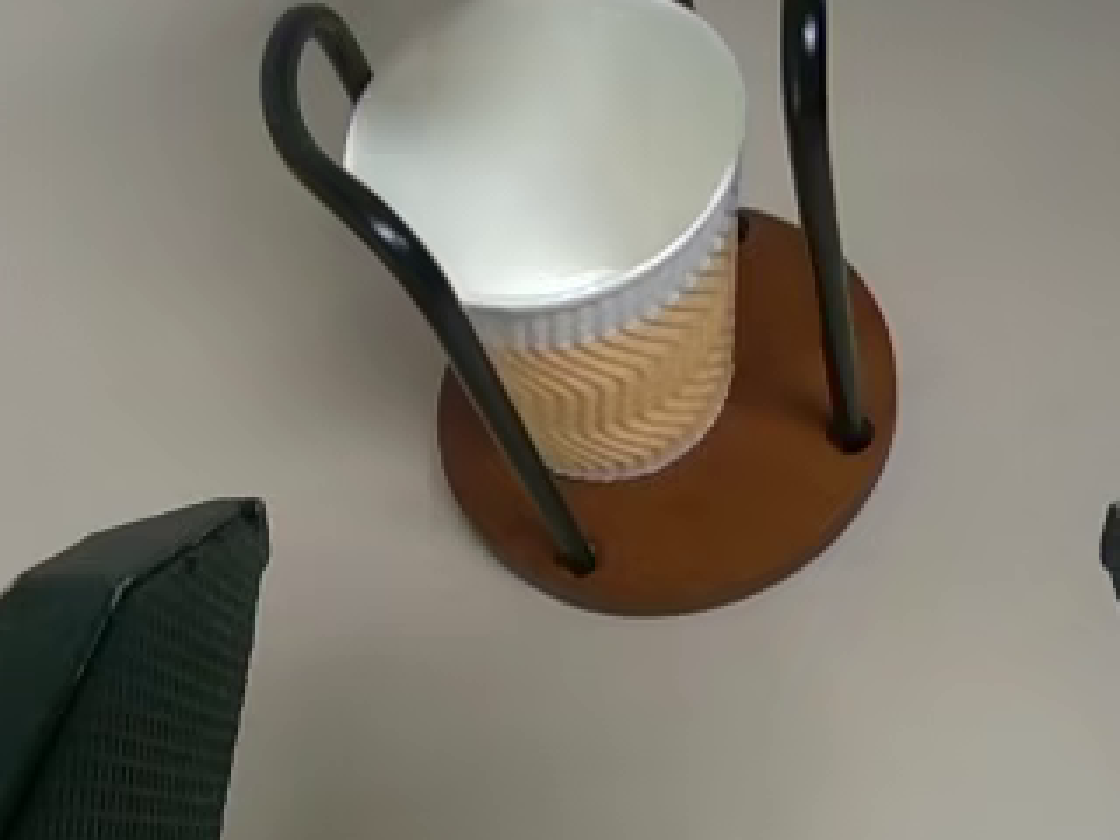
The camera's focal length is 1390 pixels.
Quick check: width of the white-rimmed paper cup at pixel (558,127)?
approximately 5.7 centimeters
